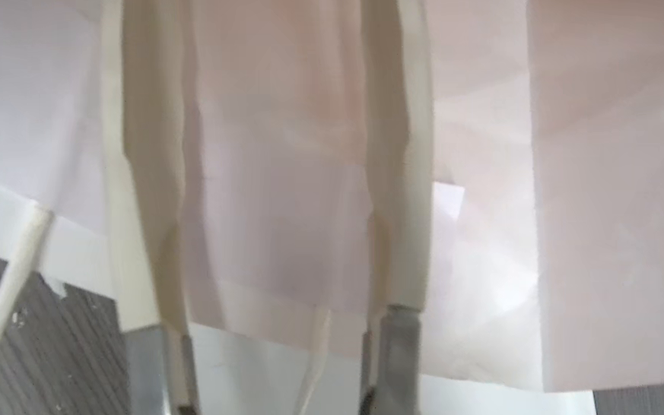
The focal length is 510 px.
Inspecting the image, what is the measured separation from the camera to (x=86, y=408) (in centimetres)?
15.2

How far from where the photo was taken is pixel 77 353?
0.497 feet

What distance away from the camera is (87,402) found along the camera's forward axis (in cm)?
15.2

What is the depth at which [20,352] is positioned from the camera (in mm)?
142
